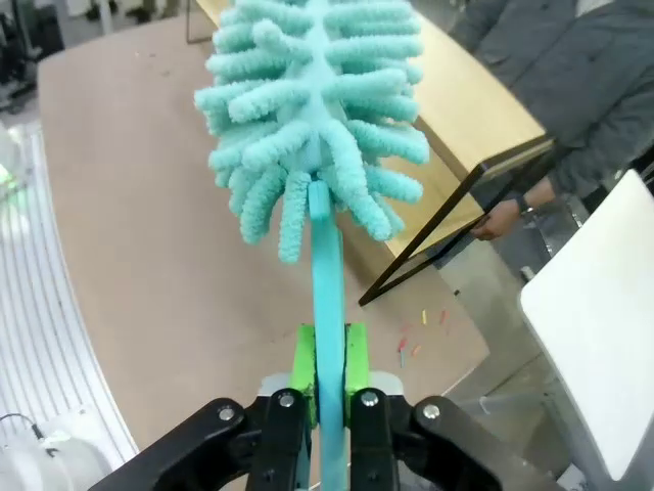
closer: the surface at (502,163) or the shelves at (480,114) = The surface at (502,163).
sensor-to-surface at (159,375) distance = 49.0 centimetres.
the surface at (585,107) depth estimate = 55.4 centimetres.
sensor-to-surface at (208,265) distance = 58.6 centimetres.
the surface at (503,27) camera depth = 61.0 centimetres.
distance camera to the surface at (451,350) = 61.4 centimetres.
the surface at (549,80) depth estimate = 58.5 centimetres.
